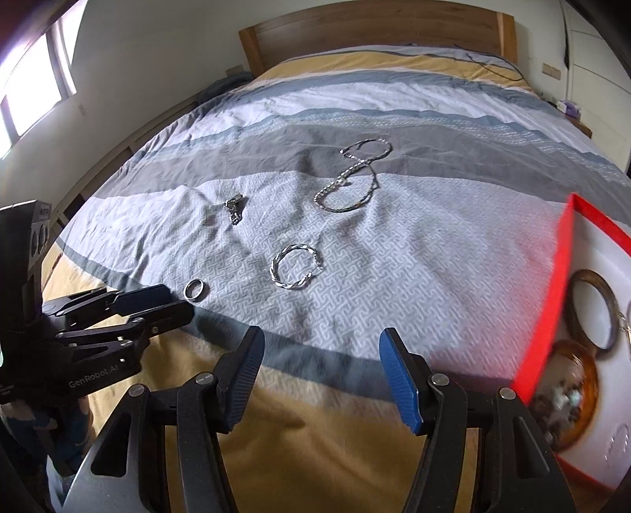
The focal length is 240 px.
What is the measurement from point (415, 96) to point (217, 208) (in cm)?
50.3

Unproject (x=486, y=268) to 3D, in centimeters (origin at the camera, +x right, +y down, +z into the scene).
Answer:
(11.9, -0.1, 14.6)

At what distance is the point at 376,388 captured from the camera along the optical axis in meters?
0.12

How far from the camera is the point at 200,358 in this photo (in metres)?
0.15

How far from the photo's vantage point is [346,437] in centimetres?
10.8

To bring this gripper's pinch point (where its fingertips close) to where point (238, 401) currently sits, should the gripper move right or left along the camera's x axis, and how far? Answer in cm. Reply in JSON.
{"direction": "left", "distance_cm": 3.0}

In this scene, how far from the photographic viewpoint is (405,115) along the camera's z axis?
344 mm

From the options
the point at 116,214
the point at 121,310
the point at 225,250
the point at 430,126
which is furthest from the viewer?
the point at 116,214

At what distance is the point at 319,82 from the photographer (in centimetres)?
71.4

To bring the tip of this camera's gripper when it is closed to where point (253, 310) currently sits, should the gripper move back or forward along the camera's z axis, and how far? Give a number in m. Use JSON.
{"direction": "forward", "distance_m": 0.039}

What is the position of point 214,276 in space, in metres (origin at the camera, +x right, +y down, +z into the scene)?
(-0.091, 0.006, 0.194)

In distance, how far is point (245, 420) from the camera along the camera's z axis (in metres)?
0.12

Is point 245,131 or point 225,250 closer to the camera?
point 225,250

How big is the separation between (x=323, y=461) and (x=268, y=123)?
535 millimetres

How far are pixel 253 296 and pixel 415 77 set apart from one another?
0.90 metres

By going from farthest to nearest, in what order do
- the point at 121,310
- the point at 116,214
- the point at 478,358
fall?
the point at 116,214, the point at 121,310, the point at 478,358

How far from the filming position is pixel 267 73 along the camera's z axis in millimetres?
1029

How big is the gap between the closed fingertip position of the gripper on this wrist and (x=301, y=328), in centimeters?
2.9

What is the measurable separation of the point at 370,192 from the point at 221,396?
20.9cm

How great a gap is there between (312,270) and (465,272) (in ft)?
0.37

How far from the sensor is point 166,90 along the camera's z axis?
1.13m

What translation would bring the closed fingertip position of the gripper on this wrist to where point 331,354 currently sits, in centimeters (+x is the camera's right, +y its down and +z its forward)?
(0.5, 1.5, 1.1)

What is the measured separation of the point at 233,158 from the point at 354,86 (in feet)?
1.58

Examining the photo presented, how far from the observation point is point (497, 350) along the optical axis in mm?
113

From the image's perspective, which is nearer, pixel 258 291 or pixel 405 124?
pixel 258 291

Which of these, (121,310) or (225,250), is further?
(225,250)

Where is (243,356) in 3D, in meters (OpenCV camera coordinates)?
(-0.031, 0.035, 0.089)
